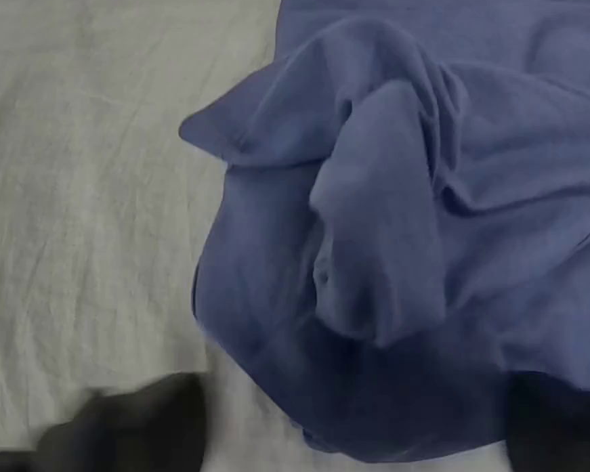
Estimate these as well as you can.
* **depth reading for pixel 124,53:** 222 millimeters.
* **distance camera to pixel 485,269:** 146 millimeters.
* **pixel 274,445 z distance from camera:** 126 millimeters.
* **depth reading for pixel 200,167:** 173 millimeters.
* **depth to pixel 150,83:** 204 millimeters.
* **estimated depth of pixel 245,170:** 170 millimeters.
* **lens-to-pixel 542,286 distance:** 146 millimeters.
